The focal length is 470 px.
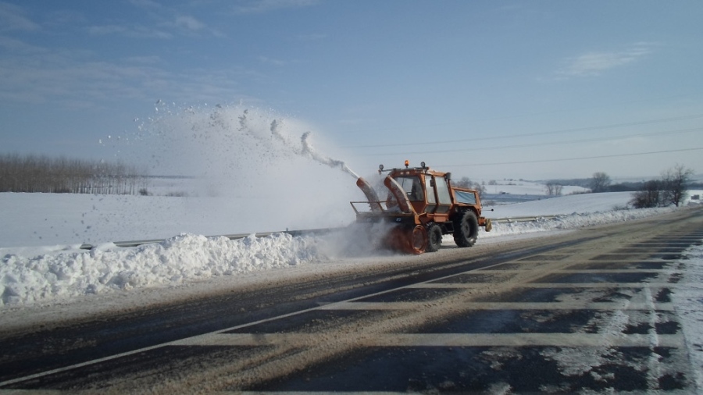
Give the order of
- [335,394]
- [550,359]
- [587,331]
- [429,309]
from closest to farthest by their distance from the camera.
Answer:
[335,394], [550,359], [587,331], [429,309]

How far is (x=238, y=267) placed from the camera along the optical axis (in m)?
11.1

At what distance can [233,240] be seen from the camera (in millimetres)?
12438

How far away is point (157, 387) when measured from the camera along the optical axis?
420 centimetres

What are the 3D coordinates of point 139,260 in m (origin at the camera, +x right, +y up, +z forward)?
(-4.48, -1.33, 9.84)

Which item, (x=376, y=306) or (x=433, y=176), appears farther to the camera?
(x=433, y=176)

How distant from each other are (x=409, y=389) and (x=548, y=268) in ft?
27.4

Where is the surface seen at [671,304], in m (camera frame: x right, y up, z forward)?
(5.16, -1.72, 7.50)

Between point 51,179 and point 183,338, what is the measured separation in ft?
157

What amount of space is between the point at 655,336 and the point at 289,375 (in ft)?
14.8

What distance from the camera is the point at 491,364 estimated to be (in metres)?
4.79

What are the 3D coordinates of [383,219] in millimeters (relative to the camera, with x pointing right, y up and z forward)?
(969, -665, 13906)

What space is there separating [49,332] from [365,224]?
926 cm

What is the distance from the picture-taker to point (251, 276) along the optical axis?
10211mm

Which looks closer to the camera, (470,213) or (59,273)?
(59,273)

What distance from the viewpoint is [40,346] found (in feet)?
17.7

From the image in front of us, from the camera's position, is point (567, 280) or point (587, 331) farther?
point (567, 280)

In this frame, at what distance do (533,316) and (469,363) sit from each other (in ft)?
7.76

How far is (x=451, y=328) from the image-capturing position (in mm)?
6102

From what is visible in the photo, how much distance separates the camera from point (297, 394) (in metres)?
4.03

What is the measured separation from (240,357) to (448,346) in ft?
7.65

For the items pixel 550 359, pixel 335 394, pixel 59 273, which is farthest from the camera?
pixel 59 273

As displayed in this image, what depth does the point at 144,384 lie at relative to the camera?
168 inches
